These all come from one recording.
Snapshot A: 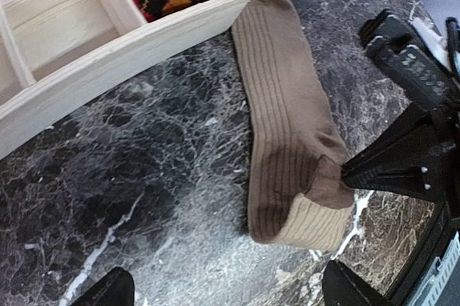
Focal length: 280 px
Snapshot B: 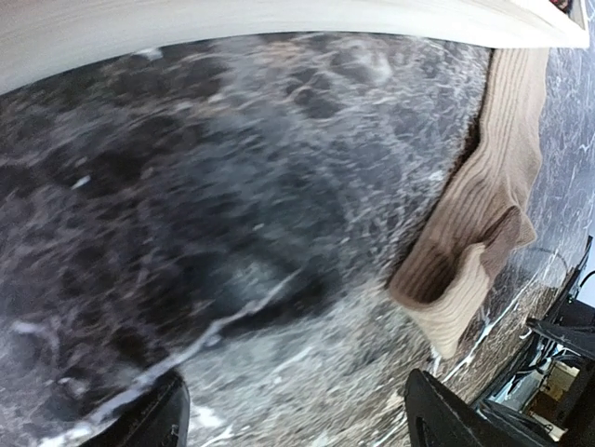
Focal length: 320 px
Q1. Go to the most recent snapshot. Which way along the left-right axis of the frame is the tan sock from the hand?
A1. Right

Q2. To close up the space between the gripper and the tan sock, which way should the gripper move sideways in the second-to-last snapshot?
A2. Right

